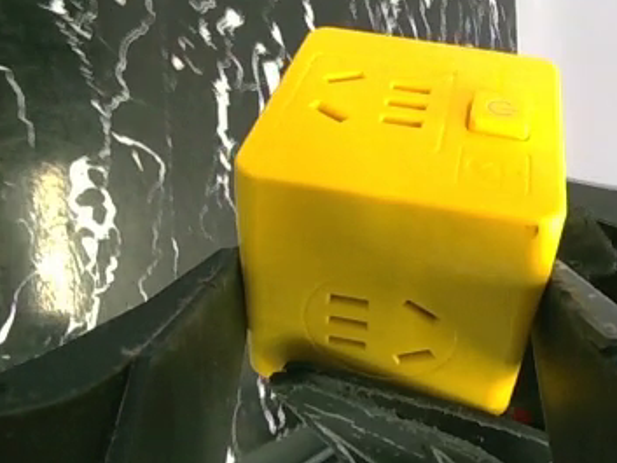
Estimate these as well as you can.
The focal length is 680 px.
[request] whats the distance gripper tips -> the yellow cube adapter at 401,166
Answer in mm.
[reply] 37
